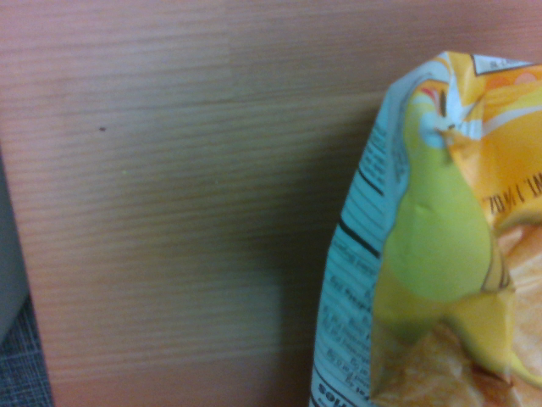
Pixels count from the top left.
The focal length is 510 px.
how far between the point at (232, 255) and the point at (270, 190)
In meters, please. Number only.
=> 0.024
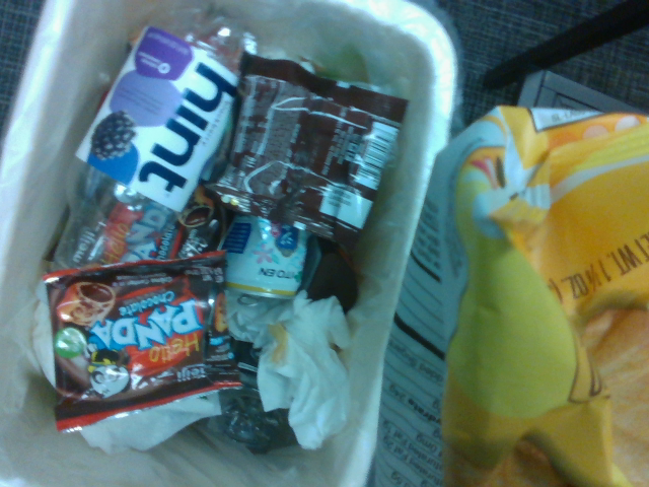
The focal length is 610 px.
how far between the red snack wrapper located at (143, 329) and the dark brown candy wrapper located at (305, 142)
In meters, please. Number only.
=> 0.140
